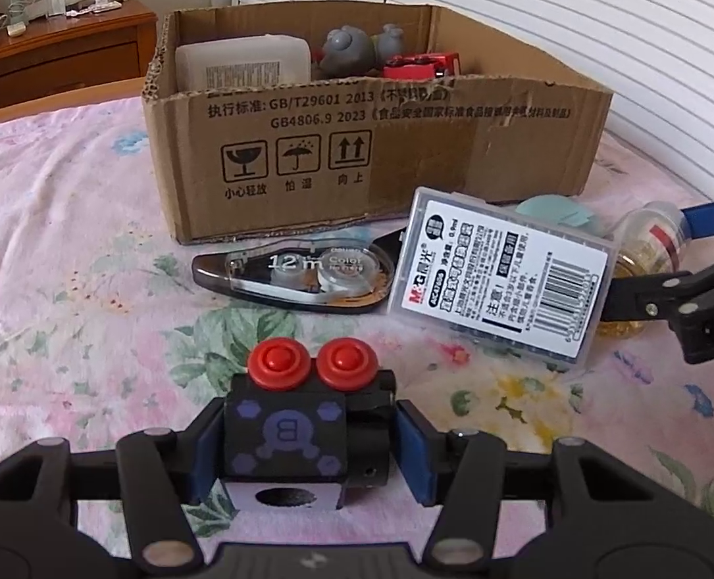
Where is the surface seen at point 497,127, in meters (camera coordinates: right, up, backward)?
(0.073, 0.082, -0.233)

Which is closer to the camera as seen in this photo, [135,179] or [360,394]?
[360,394]

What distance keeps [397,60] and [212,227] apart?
20.8 centimetres

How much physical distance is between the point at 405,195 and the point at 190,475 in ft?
0.605

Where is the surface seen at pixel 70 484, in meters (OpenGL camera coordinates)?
(-0.052, -0.036, -0.074)

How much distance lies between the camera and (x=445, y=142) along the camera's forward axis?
23.0cm

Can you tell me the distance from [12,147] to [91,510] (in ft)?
0.974

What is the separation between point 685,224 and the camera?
8.88 inches

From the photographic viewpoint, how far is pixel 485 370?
0.189m

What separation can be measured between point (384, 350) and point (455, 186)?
10.7 cm

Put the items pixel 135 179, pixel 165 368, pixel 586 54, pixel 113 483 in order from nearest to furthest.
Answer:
pixel 113 483
pixel 165 368
pixel 135 179
pixel 586 54

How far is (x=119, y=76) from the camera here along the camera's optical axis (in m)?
0.946

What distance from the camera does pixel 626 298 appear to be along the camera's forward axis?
0.178 metres

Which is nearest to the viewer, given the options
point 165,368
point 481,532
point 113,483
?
point 481,532

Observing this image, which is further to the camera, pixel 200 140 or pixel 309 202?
pixel 309 202

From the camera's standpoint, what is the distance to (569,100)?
0.768 feet

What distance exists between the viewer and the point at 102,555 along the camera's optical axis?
0.172 feet

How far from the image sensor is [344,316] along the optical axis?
20.2 cm

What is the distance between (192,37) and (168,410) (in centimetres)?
33.0

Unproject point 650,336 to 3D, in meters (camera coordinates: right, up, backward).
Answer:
(0.147, -0.023, -0.212)

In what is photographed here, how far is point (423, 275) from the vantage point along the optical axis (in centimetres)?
19.2

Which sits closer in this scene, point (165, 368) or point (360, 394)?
point (360, 394)

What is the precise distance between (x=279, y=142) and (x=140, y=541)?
175 mm
